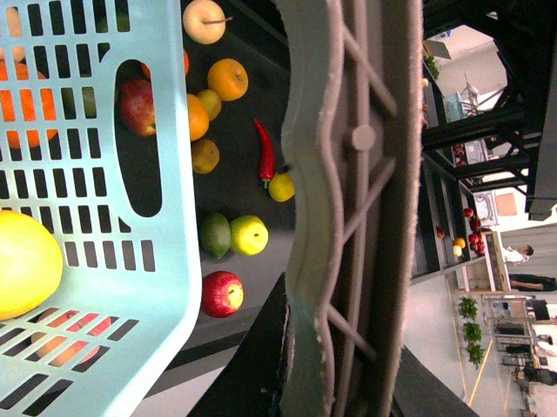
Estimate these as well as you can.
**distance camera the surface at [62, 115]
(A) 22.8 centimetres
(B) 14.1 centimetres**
A

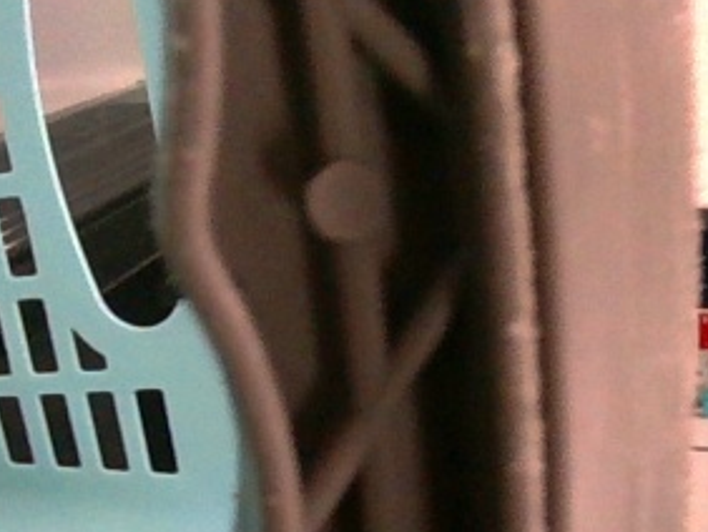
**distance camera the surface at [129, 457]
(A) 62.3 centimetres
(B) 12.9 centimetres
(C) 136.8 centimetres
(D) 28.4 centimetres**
D

